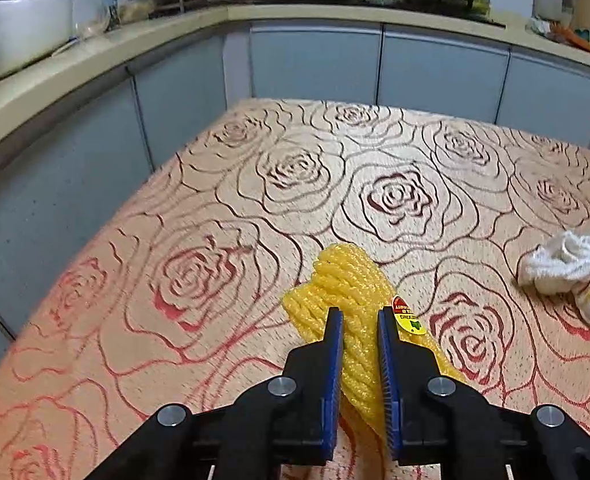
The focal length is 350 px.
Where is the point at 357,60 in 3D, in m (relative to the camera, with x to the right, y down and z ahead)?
(0.154, -0.485, 0.857)

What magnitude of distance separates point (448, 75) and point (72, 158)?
90.2 centimetres

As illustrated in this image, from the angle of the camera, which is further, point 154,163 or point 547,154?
point 154,163

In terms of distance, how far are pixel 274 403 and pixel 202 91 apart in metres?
0.896

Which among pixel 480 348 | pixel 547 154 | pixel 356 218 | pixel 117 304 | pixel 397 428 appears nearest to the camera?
pixel 397 428

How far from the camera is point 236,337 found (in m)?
0.193

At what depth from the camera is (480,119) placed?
2.911ft

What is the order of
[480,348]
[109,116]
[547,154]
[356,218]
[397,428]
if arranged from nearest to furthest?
1. [397,428]
2. [480,348]
3. [356,218]
4. [547,154]
5. [109,116]

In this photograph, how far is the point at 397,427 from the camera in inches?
2.58

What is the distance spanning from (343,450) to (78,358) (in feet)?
0.529

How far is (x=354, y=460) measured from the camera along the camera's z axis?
136mm

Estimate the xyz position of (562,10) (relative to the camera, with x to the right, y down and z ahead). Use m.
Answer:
(1.005, -0.924, 0.868)

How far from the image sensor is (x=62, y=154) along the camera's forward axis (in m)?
0.414

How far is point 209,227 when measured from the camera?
0.266 m

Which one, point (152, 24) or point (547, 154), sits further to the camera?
point (152, 24)

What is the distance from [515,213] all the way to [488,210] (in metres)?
0.026

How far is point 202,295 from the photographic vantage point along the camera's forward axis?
0.216m

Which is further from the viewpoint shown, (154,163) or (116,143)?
(154,163)

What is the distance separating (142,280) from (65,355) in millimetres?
77

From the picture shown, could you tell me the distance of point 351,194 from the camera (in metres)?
0.289

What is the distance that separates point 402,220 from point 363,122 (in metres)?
0.192

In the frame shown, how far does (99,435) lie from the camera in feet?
0.474

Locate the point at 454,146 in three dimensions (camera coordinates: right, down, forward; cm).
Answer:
(17.6, -10.6, 35.9)
